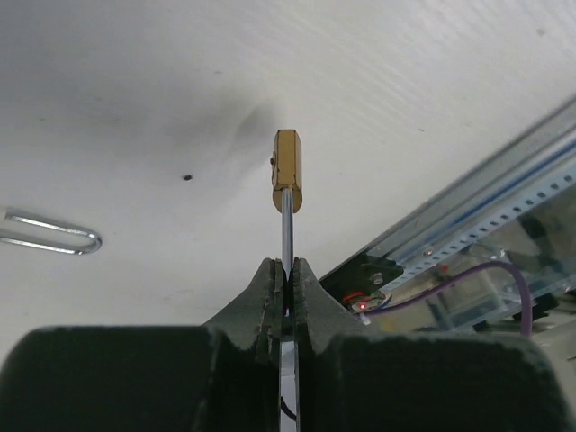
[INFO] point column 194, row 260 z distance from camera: 26.3 centimetres
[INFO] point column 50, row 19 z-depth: 11.7 centimetres
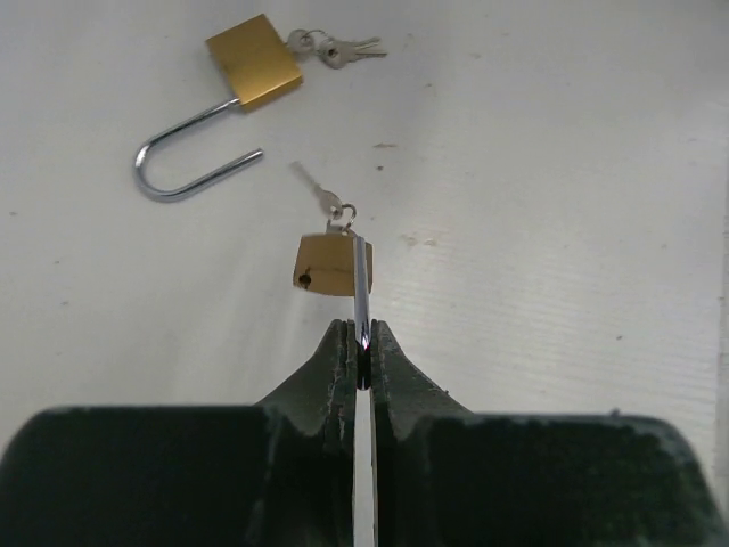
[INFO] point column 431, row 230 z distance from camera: 28.4 centimetres
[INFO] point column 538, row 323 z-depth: 27.2 centimetres
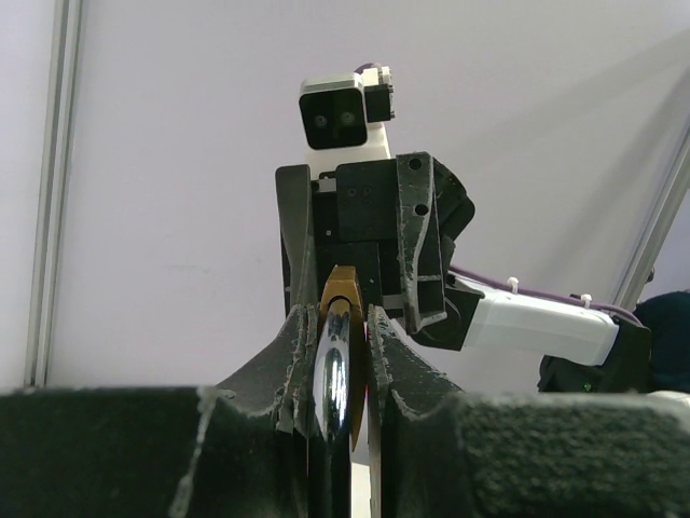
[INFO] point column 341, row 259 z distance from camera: 26.3 centimetres
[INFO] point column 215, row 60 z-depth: 67.5 centimetres
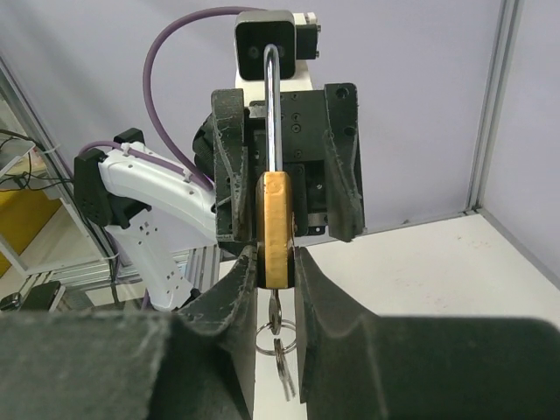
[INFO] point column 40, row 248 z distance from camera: 250.7 centimetres
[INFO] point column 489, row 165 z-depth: 87.2 centimetres
